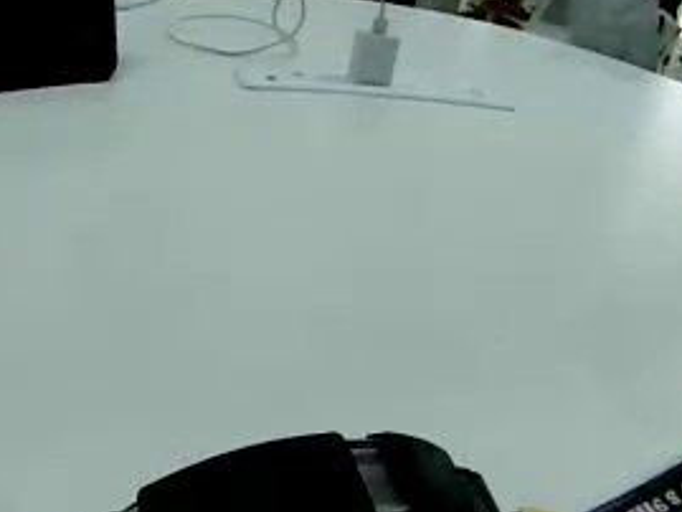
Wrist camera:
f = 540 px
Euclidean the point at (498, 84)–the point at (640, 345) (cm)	46.7
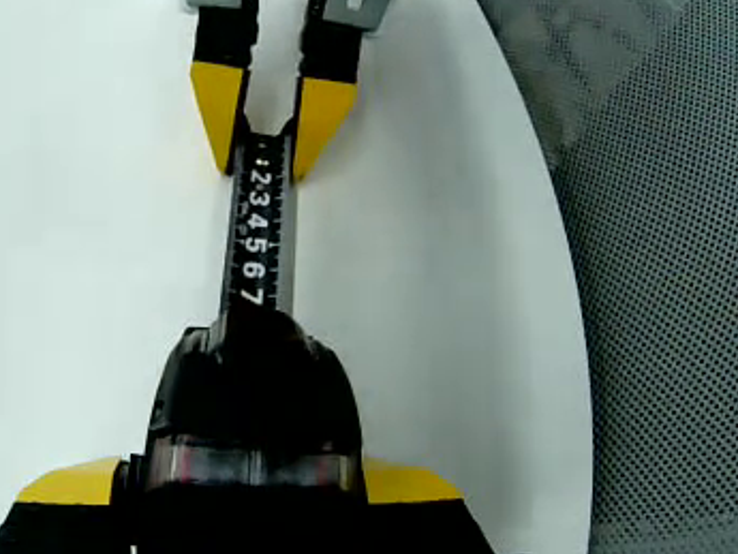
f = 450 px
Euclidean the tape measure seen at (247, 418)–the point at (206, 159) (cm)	13.8
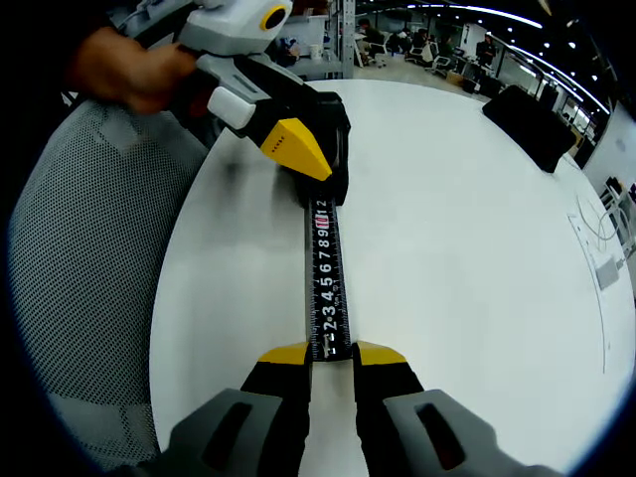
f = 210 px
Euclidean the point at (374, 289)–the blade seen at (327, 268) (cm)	3.7
